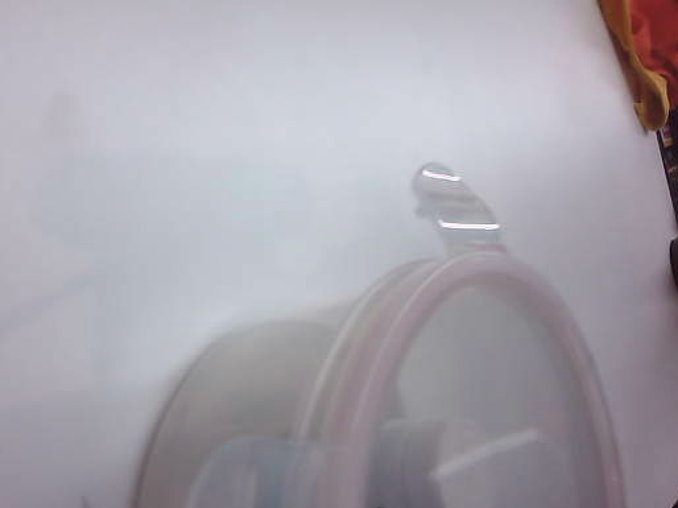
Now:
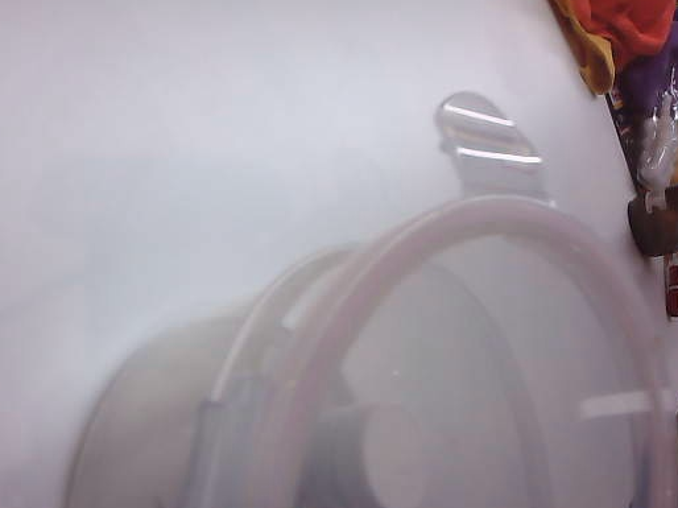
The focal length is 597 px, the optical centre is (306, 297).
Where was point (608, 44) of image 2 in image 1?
[665, 81]
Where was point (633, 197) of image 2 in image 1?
[676, 236]
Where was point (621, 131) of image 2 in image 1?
[669, 169]
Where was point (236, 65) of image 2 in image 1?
[322, 76]
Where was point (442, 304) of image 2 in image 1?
[512, 327]
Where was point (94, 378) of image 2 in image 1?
[176, 366]
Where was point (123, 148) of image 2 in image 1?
[217, 148]
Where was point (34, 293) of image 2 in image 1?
[131, 280]
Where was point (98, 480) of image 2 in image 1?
[172, 465]
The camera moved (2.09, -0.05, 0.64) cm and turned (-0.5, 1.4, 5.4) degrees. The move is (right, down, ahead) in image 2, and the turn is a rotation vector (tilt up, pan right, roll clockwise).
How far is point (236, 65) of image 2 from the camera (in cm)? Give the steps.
In image 1: (322, 76)
Lens distortion: small
Corrected for the turn = (322, 76) rotated by (0.5, -1.4, -5.4) degrees = (286, 70)
Disparity in x = 286 − 236 = 50 px
Pixels from centre = 286 − 306 = -20 px
Depth = (focal length × move right − pixels from centre × move ahead) ÷ disparity = (597 × 2.09 − (-20) × 0.64) ÷ 50 = (1247.73 − (-12.8)) ÷ 50 = 1260.53 ÷ 50 = 25.2 cm
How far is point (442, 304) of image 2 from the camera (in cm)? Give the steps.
In image 1: (512, 327)
Lens distortion: small
Corrected for the turn = (512, 327) rotated by (0.5, -1.4, -5.4) degrees = (497, 303)
Disparity in x = 497 − 442 = 55 px
Pixels from centre = 497 − 306 = 191 px
Depth = (focal length × move right − pixels from centre × move ahead) ÷ disparity = (597 × 2.09 − 191 × 0.64) ÷ 55 = (1247.73 − 122.24) ÷ 55 = 1125.49 ÷ 55 = 20.5 cm
